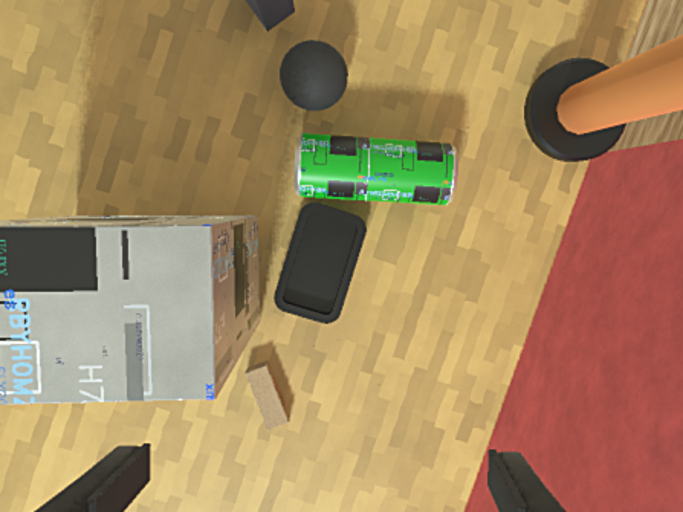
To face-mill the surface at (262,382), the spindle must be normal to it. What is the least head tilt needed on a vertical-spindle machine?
1°
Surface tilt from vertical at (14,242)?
90°
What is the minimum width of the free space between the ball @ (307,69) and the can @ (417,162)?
19 millimetres
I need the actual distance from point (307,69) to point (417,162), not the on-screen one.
114 millimetres
